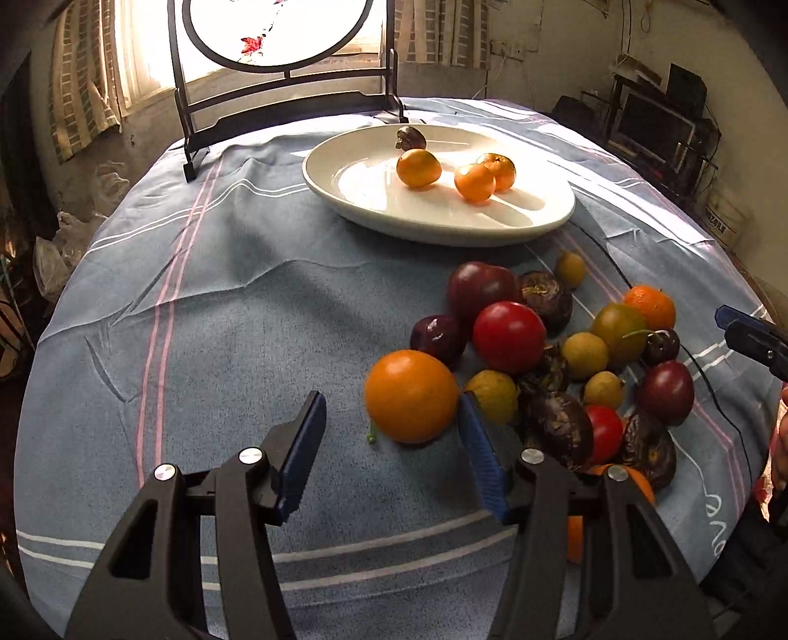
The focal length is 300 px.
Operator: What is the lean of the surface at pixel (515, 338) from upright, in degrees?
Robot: 52 degrees
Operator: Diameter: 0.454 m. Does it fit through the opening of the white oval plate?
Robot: no
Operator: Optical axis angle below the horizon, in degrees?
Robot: 51 degrees
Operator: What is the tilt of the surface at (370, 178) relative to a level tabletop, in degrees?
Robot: 5 degrees
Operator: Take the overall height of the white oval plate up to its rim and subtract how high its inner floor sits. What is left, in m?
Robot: 0.029 m
